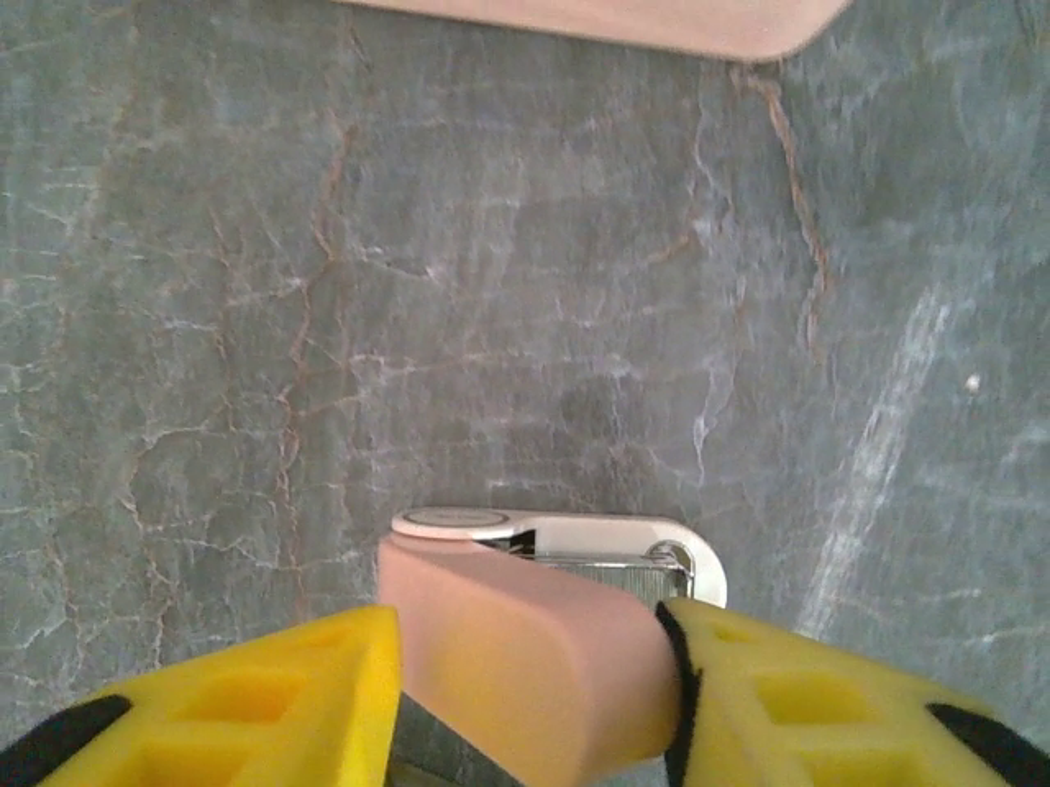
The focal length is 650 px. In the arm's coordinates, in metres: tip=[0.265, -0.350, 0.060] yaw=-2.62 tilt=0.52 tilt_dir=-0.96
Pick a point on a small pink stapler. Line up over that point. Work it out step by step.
Small pink stapler: at (525, 656)
Where the gripper would land: (525, 633)
Error right in the picture ≈ 0.001 m
Error up in the picture ≈ 0.000 m
Picture right, in the arm's axes = (cos(yaw), sin(yaw)) = (cos(-2.62), sin(-2.62)) = (-0.867, -0.498)
Picture up, in the arm's axes = (-sin(yaw), cos(yaw)) = (0.498, -0.867)
Move = error right × picture right + error up × picture up = 0.001 × (-0.867, -0.498) + 0.000 × (0.498, -0.867) = (-0.001, 0.000) m
Goal = tip + move = (0.265, -0.350) + (-0.001, 0.000) = (0.264, -0.350) m
Distance to move = √((-0.001)² + 0.000²) = 0.001 m
Lined up before moving (within 0.02 m)? 0.001 < 0.02, so yes
